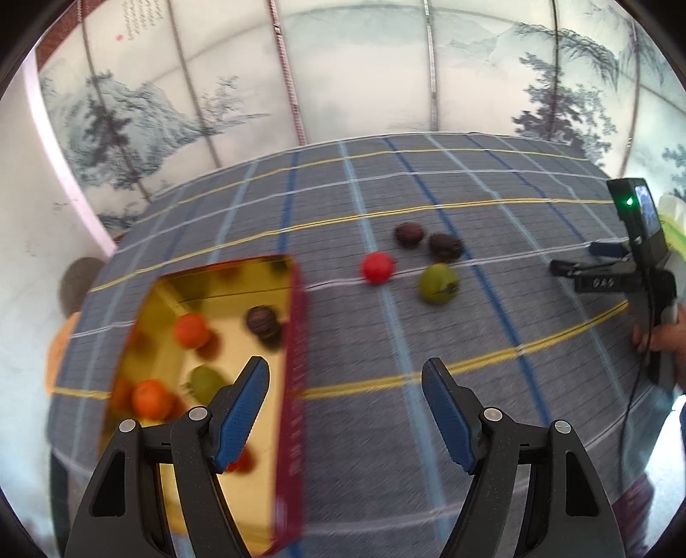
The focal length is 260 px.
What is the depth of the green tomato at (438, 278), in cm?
22.2
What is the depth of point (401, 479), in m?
0.144
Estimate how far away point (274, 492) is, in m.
0.109
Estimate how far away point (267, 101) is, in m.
0.748
